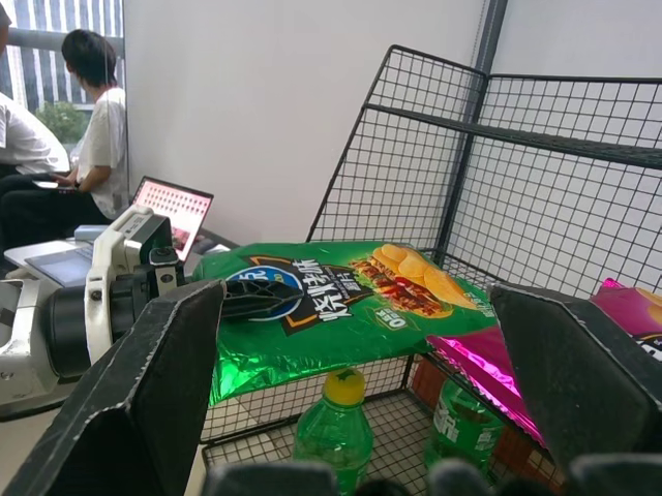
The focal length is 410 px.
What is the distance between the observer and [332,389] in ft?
0.976

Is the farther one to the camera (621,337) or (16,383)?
(16,383)

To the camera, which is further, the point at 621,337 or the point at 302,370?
the point at 302,370

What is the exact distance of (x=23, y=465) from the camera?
54 millimetres

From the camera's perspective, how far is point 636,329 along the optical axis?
0.717 ft

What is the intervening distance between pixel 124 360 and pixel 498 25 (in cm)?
79.3

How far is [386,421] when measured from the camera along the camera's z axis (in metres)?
0.489

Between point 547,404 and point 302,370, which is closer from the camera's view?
point 547,404

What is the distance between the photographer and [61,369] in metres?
0.205

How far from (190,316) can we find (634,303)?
0.275 meters

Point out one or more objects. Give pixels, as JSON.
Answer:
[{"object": "open laptop", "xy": [166, 212]}]

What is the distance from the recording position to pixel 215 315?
0.094 meters

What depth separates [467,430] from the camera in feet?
1.238

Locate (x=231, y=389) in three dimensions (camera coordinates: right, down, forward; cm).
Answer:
(-5.0, 7.1, 20.6)

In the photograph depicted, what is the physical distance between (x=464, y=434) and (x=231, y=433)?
0.244 m

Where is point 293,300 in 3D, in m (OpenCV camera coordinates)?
(-0.023, 0.033, 0.260)

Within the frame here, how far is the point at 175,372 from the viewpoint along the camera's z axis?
70 millimetres

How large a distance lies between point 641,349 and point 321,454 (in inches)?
11.42
